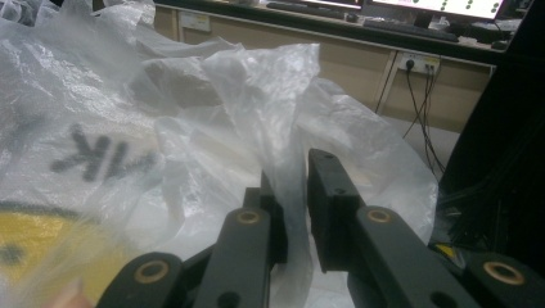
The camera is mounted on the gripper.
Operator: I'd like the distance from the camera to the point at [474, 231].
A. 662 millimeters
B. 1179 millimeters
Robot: B
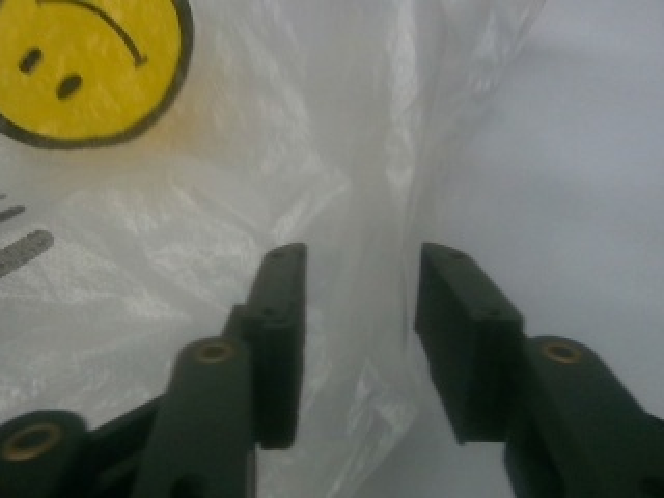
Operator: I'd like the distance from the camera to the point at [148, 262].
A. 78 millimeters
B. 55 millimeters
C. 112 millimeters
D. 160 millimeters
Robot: D
